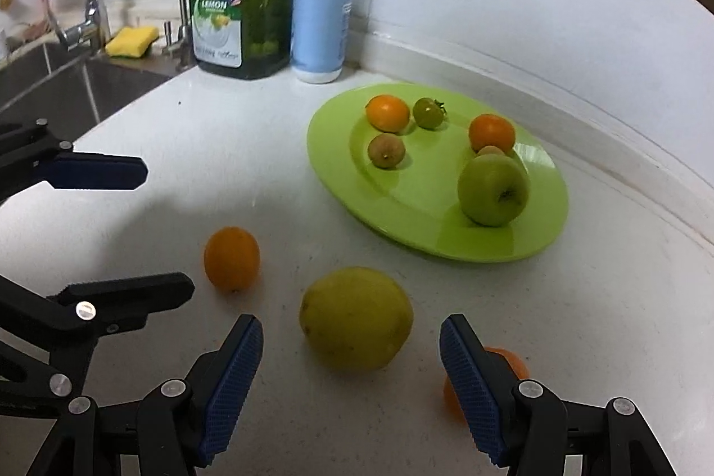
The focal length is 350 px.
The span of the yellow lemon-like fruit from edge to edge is five centimetres.
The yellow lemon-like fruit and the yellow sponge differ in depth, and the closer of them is the yellow lemon-like fruit.
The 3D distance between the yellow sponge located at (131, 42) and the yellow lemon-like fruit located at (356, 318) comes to fifty-seven centimetres.
